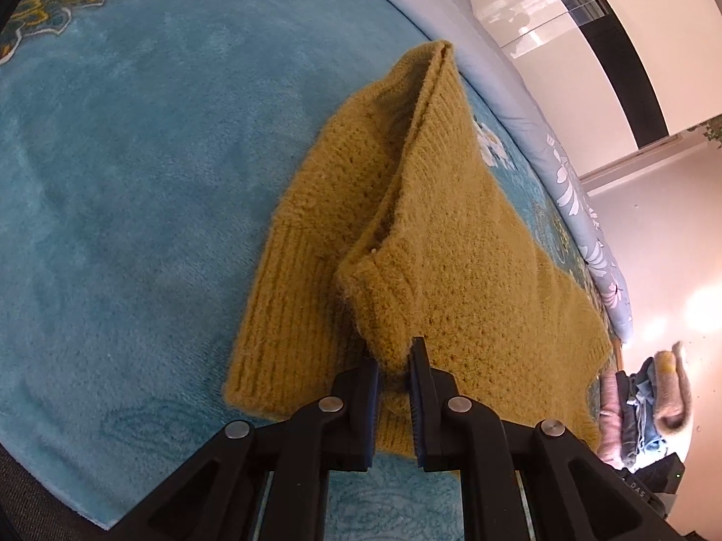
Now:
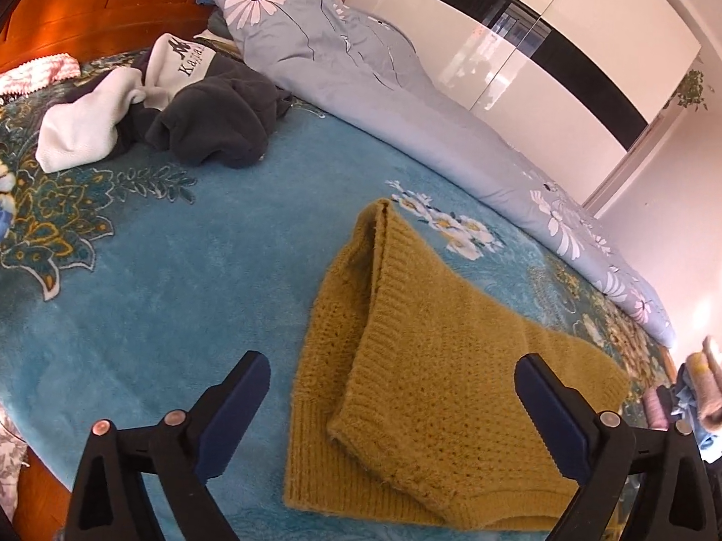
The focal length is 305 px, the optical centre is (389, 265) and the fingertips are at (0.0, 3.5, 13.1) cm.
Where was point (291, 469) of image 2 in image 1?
[248, 334]
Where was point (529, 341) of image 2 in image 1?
[538, 265]
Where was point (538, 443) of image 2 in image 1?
[539, 381]
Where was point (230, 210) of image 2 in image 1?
[250, 12]
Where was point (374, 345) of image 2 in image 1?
[419, 181]
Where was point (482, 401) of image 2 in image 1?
[499, 308]
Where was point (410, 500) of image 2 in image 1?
[405, 421]
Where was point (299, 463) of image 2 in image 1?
[264, 326]
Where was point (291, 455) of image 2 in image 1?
[252, 309]
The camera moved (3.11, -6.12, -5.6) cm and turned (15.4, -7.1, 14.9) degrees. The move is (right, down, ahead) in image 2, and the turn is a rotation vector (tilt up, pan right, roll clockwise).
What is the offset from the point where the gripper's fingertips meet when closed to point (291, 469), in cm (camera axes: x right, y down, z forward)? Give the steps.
In image 1: (248, 334)
Lens distortion: too large to triangulate
Estimated depth: about 13.8 cm
Right of the camera: about -5.6 cm
Down from the camera: about 11.6 cm
From the fingertips = (right, down, depth) - fingertips = (-5.6, 11.6, 13.8) - (0.0, 3.5, 13.1) = (-5.6, 8.1, 0.7) cm
Between the fingers? no
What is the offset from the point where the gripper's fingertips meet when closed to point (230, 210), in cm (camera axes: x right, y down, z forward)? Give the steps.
In image 1: (250, 12)
Lens distortion: too large to triangulate
Estimated depth: about 26.8 cm
Right of the camera: about -15.7 cm
Down from the camera: about -5.5 cm
From the fingertips = (right, down, depth) - fingertips = (-15.7, -5.5, 26.8) - (0.0, 3.5, 13.1) = (-15.7, -9.0, 13.7) cm
Between the fingers? no
